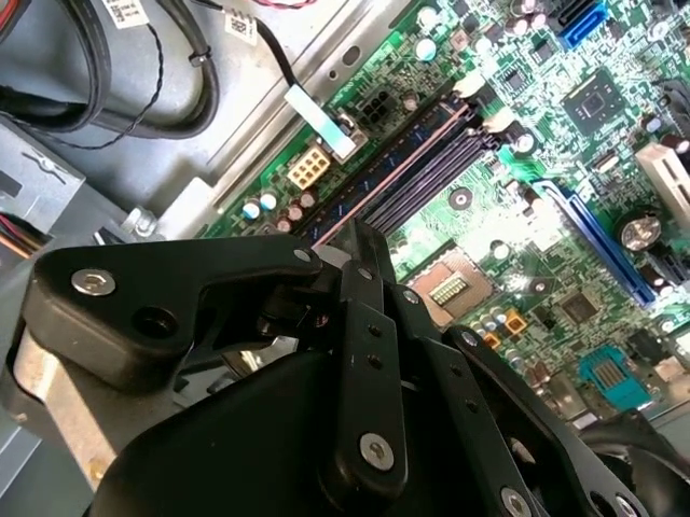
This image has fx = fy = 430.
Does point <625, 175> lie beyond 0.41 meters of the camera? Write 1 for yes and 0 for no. 0
